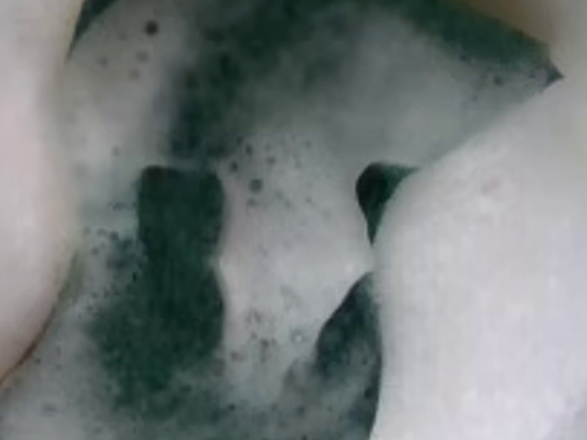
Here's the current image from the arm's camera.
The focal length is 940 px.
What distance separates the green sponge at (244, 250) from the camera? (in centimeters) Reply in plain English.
16.7 centimeters.
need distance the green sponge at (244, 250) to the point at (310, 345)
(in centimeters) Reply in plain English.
My estimate is 2.4 centimeters.
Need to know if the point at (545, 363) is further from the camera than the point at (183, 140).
Yes.
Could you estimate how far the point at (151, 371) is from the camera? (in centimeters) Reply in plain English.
Depth: 17.6 centimeters.
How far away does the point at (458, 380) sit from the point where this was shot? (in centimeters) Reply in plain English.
19.3 centimeters or so.
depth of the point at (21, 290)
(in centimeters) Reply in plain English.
The camera is 18.2 centimeters from the point at (21, 290).
